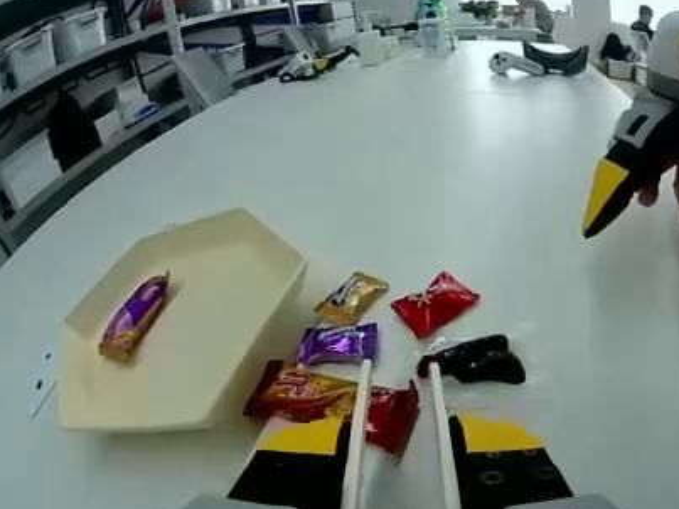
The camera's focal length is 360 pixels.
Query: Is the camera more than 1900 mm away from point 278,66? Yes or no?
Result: yes
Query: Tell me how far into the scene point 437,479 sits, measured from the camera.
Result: That's 12.5 cm.
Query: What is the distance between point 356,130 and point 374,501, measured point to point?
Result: approx 46.3 cm
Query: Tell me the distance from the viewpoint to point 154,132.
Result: I'd say 230.2 cm.
